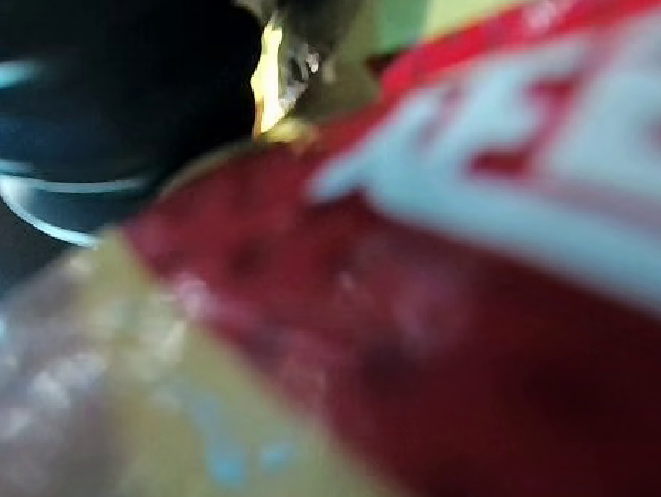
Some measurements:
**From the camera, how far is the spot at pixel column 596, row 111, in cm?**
Maybe 7.2 centimetres.

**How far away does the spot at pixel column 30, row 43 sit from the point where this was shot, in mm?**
The depth is 64 millimetres.

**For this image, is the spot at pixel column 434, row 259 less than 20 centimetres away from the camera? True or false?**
True.

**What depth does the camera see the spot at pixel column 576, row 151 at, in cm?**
Roughly 6.9 centimetres from the viewpoint.

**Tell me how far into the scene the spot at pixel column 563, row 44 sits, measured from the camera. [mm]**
Approximately 84 millimetres.

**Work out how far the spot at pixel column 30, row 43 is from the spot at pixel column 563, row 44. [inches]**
About 3.4 inches.

